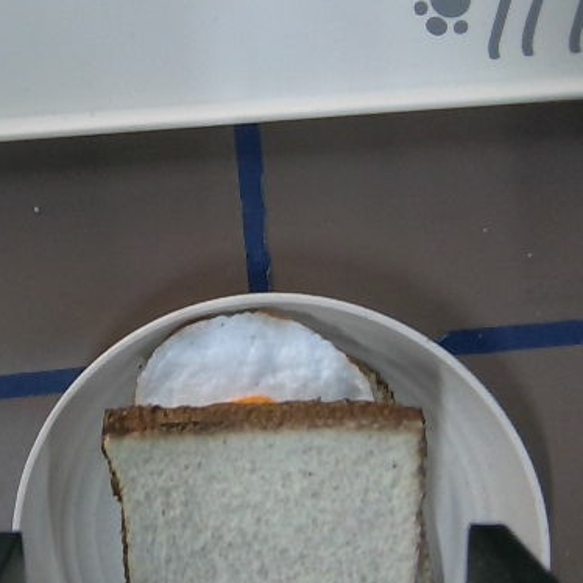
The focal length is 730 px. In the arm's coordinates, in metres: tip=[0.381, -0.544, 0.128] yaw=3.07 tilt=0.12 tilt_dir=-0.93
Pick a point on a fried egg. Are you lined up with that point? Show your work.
Fried egg: pixel (254, 356)
Going straight down, the gripper lands at: (242, 448)
Offset right in the image ~ 0.005 m
Offset up in the image ~ 0.028 m
Image right, in the arm's axes = (cos(yaw), sin(yaw)) = (cos(3.07), sin(3.07)) = (-0.997, 0.072)
Image up, in the arm's axes = (-sin(yaw), cos(yaw)) = (-0.072, -0.997)
Move = offset right * image right + offset up * image up = 0.005 * (-0.997, 0.072) + 0.028 * (-0.072, -0.997) = (-0.007, -0.028) m
Goal = tip + move = (0.381, -0.544) + (-0.007, -0.028) = (0.374, -0.572) m
Distance to move = sqrt((-0.007)**2 + (-0.028)**2) = 0.029 m
Lined up (within 0.02 m)? 0.029 >= 0.02, so no
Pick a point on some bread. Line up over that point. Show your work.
Bread: pixel (272, 530)
Going straight down, the gripper lands at: (242, 448)
Offset right in the image ~ 0.009 m
Offset up in the image ~ -0.030 m
Image right, in the arm's axes = (cos(yaw), sin(yaw)) = (cos(3.07), sin(3.07)) = (-0.997, 0.072)
Image up, in the arm's axes = (-sin(yaw), cos(yaw)) = (-0.072, -0.997)
Move = offset right * image right + offset up * image up = 0.009 * (-0.997, 0.072) + (-0.030) * (-0.072, -0.997) = (-0.007, 0.031) m
Goal = tip + move = (0.381, -0.544) + (-0.007, 0.031) = (0.374, -0.513) m
Distance to move = sqrt((-0.007)**2 + 0.031**2) = 0.032 m
Lined up already (within 0.02 m)? 0.032 >= 0.02, so no
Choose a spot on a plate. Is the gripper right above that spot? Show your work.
Plate: pixel (480, 473)
Going straight down, the gripper lands at: (242, 448)
Offset right in the image ~ 0.087 m
Offset up in the image ~ -0.018 m
Image right, in the arm's axes = (cos(yaw), sin(yaw)) = (cos(3.07), sin(3.07)) = (-0.997, 0.072)
Image up, in the arm's axes = (-sin(yaw), cos(yaw)) = (-0.072, -0.997)
Move = offset right * image right + offset up * image up = 0.087 * (-0.997, 0.072) + (-0.018) * (-0.072, -0.997) = (-0.085, 0.024) m
Goal = tip + move = (0.381, -0.544) + (-0.085, 0.024) = (0.296, -0.520) m
Distance to move = sqrt((-0.085)**2 + 0.024**2) = 0.088 m
Lined up (within 0.02 m)? 0.088 >= 0.02, so no
